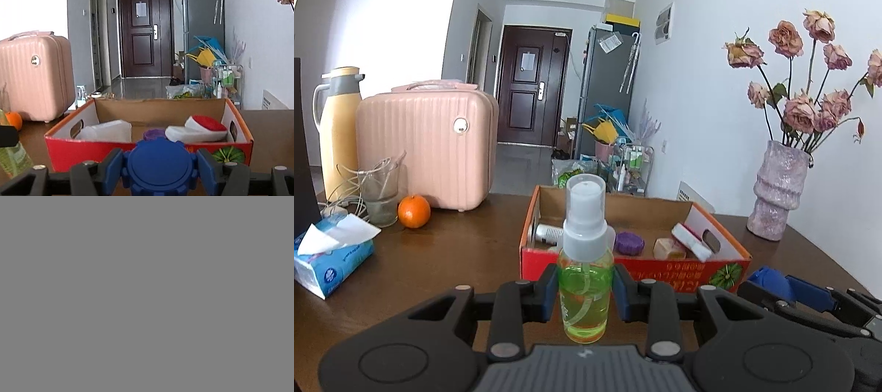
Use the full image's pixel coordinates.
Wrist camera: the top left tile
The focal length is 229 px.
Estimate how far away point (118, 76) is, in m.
4.969
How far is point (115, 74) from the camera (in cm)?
460.9
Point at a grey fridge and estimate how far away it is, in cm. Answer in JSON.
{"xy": [202, 22], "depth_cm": 290.5}
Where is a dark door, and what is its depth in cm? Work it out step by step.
Location: (145, 28)
Edges: (120, 29), (172, 28)
Span in pixels = √((172 - 120)² + (29 - 28)²) = 52 px
Physical span ≈ 110.6 cm
Depth = focal length × physical span / span in pixels = 229 × 110.6 / 52 = 487.1 cm
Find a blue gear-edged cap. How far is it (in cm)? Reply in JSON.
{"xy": [158, 174], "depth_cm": 12.6}
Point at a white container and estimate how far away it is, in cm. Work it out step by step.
Location: (110, 130)
Edges: (81, 130), (131, 131)
Span in pixels = √((131 - 81)² + (131 - 130)²) = 50 px
Physical span ≈ 9.0 cm
Depth = focal length × physical span / span in pixels = 229 × 9.0 / 50 = 41.2 cm
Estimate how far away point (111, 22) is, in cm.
429.2
